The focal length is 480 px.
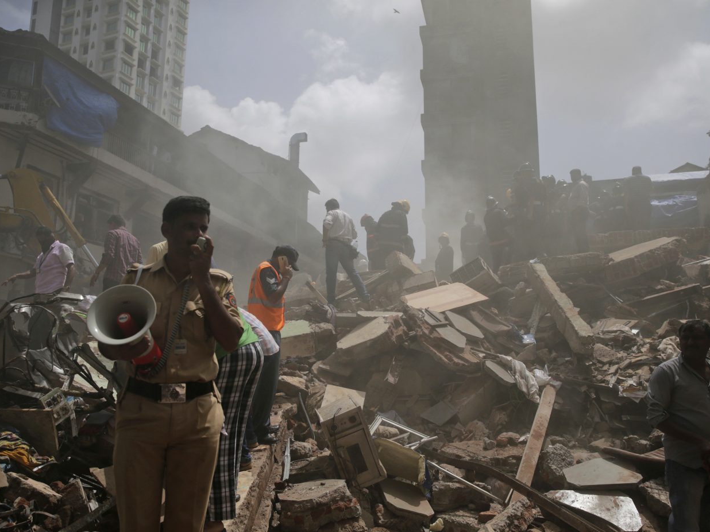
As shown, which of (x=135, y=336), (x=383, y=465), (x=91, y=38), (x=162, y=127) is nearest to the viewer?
(x=135, y=336)

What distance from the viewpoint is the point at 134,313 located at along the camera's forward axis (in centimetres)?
181

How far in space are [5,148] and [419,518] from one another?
597 inches

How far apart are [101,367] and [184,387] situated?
2484 mm

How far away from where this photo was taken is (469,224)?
13255 millimetres

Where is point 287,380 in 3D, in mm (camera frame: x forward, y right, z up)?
(5449, -765, -1302)

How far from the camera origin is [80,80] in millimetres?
14864

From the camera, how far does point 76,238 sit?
1292 cm

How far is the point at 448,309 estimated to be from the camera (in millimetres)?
7606

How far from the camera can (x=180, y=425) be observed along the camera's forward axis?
5.87 ft

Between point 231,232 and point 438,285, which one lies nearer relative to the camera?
point 438,285

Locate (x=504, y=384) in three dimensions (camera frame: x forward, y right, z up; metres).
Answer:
(5.89, 1.80, -1.43)

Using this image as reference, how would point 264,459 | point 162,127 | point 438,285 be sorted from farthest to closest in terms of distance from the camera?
1. point 162,127
2. point 438,285
3. point 264,459

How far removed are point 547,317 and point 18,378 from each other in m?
6.96

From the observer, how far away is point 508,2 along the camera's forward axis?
82.6ft

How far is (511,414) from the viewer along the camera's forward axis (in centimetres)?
578

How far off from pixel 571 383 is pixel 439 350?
1.69 metres

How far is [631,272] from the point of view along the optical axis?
28.7 ft

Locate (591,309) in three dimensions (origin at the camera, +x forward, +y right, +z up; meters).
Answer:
(8.58, 4.15, -0.76)

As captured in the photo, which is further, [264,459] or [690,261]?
[690,261]

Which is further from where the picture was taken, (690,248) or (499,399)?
(690,248)

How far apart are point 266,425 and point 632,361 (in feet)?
16.2

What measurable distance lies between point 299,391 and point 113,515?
106 inches
